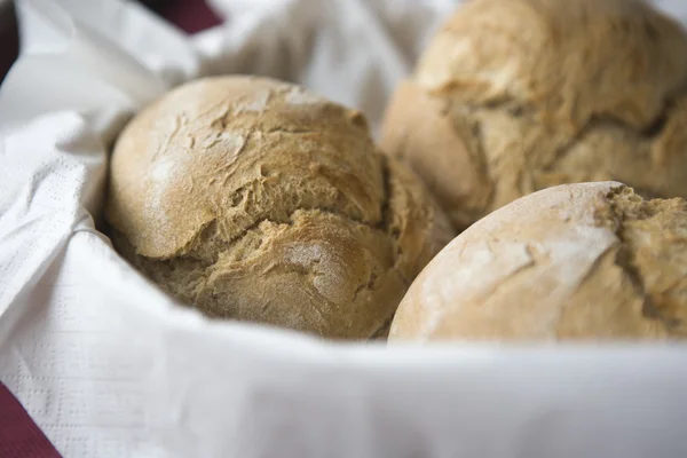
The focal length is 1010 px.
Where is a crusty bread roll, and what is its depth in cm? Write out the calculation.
Pixel: (268, 207)
Opposite edges: (113, 152), (426, 262)
Size in pixels = sqrt((426 - 113)^2 + (262 - 152)^2) = 332 px
Actual size ≈ 9.5 cm
Distance from the camera = focal length * actual size / size in pixels = 1010 * 9.5 / 332 = 28.9 cm
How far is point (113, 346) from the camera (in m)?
0.253
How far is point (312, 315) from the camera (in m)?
0.275
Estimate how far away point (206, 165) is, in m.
0.287
